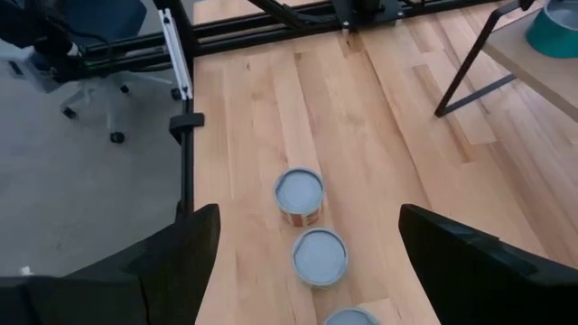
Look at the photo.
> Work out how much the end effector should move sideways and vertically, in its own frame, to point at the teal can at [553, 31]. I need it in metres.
right 0.269, up 0.080
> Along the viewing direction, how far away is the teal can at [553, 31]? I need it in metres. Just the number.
0.305
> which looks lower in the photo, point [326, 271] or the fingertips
point [326, 271]
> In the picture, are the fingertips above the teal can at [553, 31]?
no
